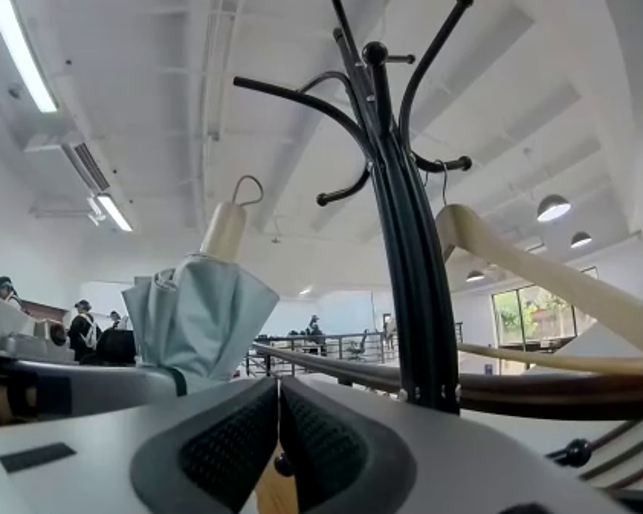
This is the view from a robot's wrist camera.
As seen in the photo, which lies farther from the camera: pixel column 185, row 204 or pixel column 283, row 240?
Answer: pixel column 283, row 240
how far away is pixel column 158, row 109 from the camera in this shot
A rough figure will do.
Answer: approx. 1.9 meters
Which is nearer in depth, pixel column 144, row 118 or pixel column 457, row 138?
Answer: pixel column 144, row 118
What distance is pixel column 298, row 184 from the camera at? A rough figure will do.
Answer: approx. 3.7 meters
